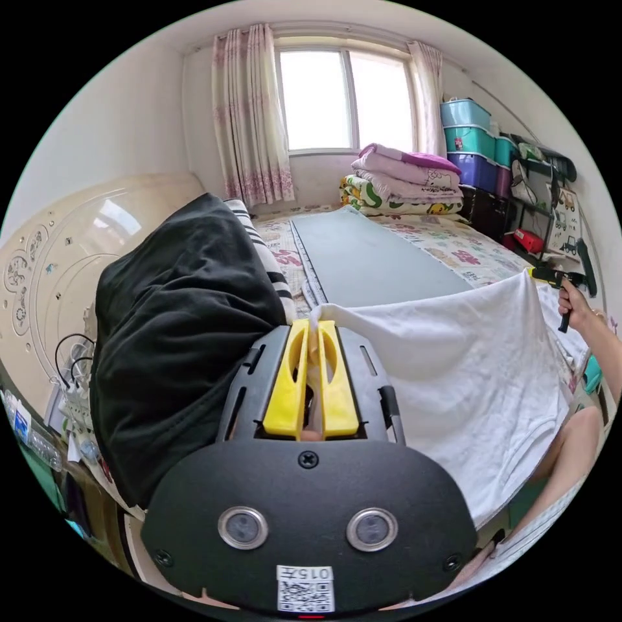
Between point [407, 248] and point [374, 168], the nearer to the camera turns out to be point [407, 248].
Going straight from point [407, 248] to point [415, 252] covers 3.0 in.
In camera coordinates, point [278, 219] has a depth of 85.9 in.
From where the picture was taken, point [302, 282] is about 36.3 in away.
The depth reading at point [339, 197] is 100.3 in.
